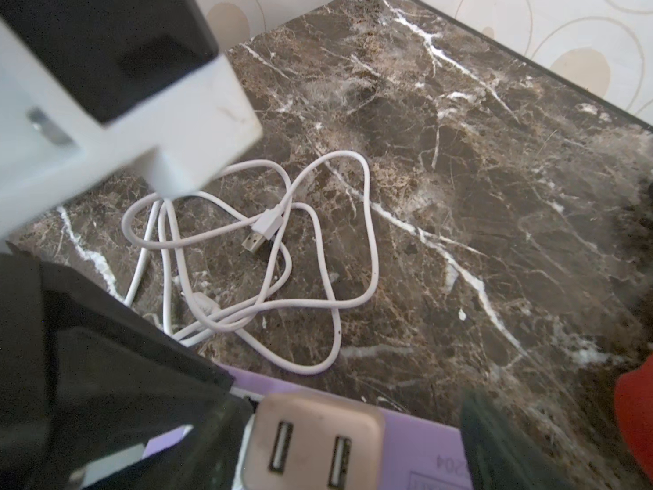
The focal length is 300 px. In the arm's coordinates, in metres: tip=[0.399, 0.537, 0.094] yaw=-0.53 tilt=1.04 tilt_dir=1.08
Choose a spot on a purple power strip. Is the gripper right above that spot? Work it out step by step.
Purple power strip: pixel (424, 464)
Spot straight below the gripper: (353, 408)
Error right in the image ≈ 0.027 m
Error up in the image ≈ -0.016 m
Image right, in the arm's axes = (cos(yaw), sin(yaw)) = (cos(-0.53), sin(-0.53)) = (0.863, -0.506)
Image up, in the arm's axes = (-sin(yaw), cos(yaw)) = (0.506, 0.863)
Move = error right × image right + error up × image up = 0.027 × (0.863, -0.506) + (-0.016) × (0.506, 0.863) = (0.015, -0.027) m
Target = tip + move = (0.399, 0.537) + (0.015, -0.027) = (0.414, 0.510) m
Distance to move = √(0.015² + (-0.027)²) = 0.031 m
Lined up (within 0.02 m)? 0.031 ≥ 0.02, so no
